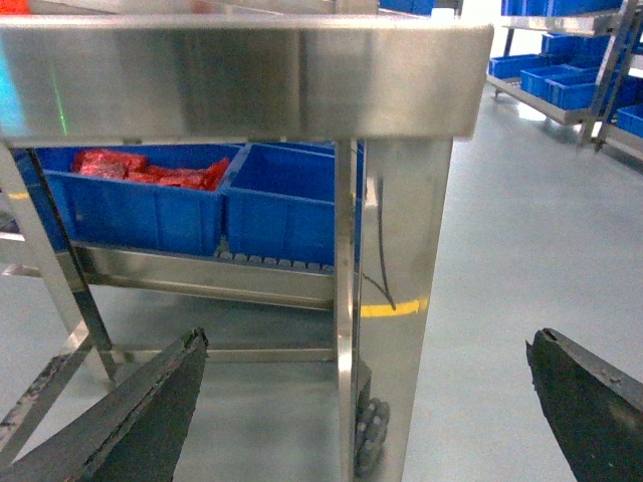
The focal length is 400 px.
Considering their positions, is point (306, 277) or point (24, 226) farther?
point (306, 277)

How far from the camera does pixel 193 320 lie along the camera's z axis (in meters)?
1.18

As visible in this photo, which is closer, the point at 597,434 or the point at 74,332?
the point at 597,434

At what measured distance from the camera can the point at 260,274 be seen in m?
0.93

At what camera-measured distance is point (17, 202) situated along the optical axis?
0.69m

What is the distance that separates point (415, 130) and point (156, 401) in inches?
5.61

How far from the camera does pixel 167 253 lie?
0.91 meters

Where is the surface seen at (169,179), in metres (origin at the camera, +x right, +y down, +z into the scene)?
(-0.412, -0.185, 1.038)

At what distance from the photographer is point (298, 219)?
916mm

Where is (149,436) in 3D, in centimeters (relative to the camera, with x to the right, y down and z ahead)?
(-3.5, 3.7, 7.9)

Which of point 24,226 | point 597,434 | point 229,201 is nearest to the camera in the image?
point 597,434

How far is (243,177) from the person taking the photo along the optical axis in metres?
1.00

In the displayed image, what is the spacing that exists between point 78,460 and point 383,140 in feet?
0.51

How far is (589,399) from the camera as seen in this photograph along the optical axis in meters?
0.08

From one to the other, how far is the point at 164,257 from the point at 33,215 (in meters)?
0.26

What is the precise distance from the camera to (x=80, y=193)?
0.86 meters

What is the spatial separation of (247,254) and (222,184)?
0.589 feet
